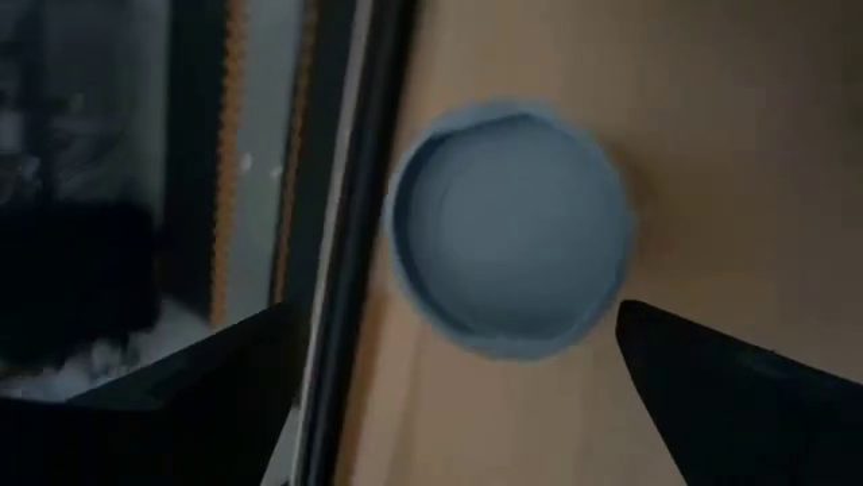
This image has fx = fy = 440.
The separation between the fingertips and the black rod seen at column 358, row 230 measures 154 mm.
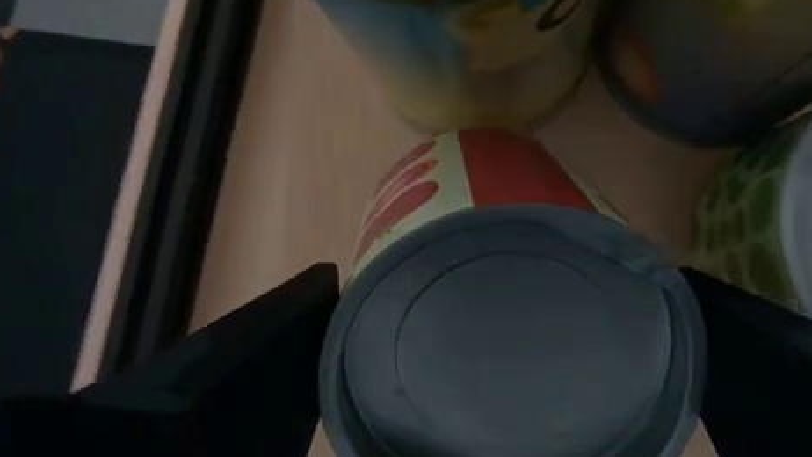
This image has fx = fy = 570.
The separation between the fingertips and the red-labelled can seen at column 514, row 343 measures 17 mm.
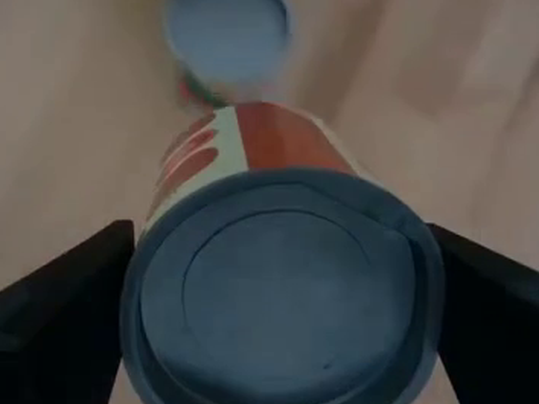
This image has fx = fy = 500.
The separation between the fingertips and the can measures 16 mm.
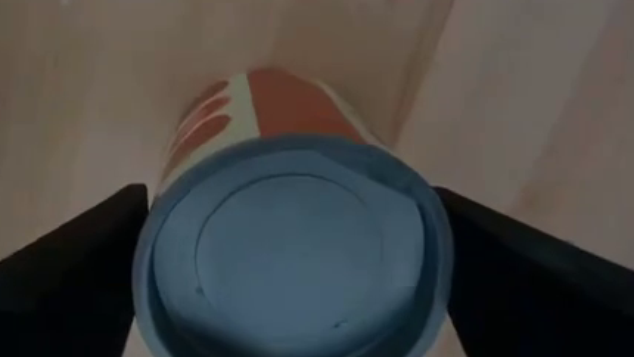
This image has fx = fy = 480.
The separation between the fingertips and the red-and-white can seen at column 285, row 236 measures 19 mm.
